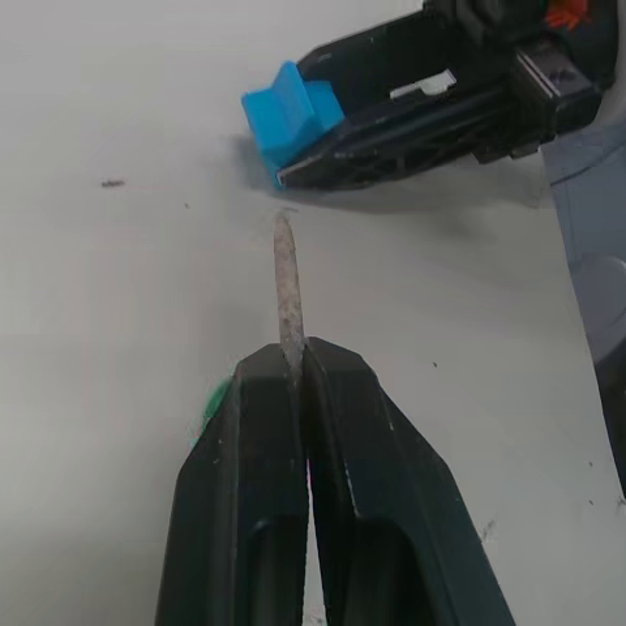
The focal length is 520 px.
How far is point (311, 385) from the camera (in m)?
0.078
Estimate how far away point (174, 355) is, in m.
0.144
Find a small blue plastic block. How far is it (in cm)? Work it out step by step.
Position in the image: (290, 114)
Edges: (258, 145), (317, 81)
Span in the image = sqrt((317 - 258)^2 + (145 - 81)^2) = 87 px
Real span: about 2.9 cm
Depth = focal length * real span / span in the image = 520 * 2.9 / 87 = 17.3 cm
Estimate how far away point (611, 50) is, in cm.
14.5
